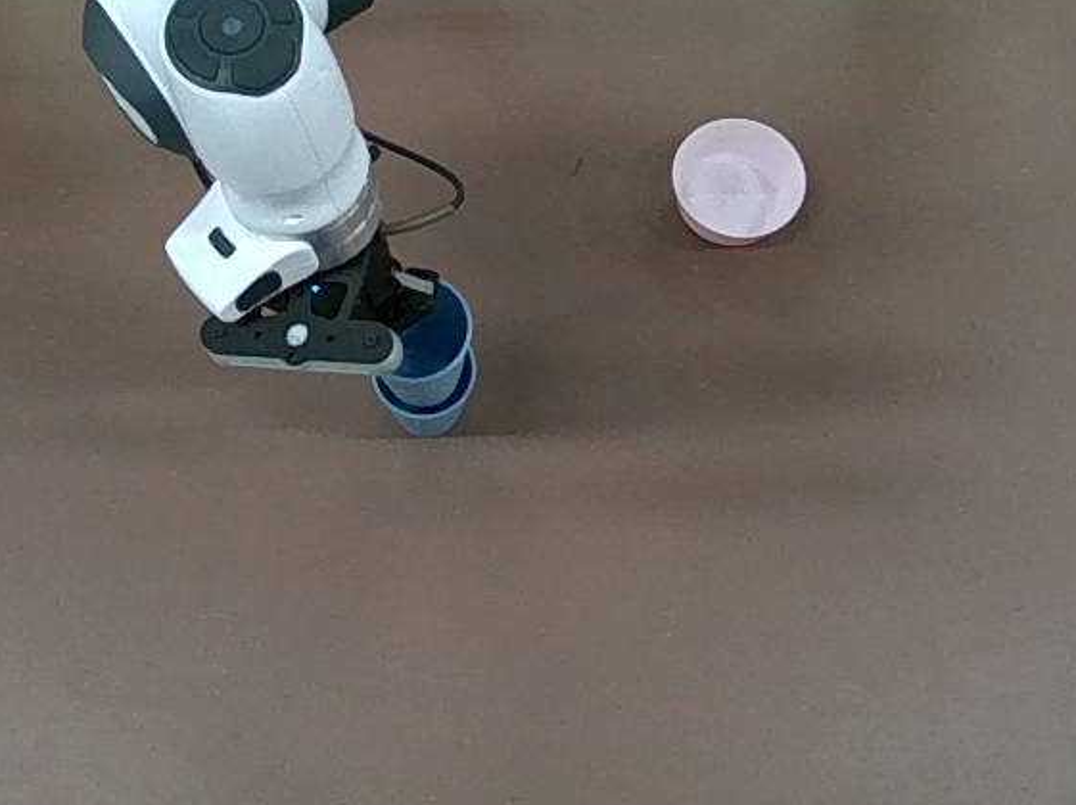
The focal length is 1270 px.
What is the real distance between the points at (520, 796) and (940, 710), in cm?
34.5
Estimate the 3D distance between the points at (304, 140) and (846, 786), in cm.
70.0
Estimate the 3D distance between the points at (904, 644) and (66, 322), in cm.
77.5
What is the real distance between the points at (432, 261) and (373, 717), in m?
0.408
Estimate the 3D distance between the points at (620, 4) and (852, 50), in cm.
23.1
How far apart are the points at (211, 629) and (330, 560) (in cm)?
11.3
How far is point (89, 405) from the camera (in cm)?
112.8
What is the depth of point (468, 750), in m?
1.016
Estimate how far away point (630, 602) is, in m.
1.052
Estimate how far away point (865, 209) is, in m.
1.176
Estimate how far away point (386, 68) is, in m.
1.239
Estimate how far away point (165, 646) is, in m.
1.052
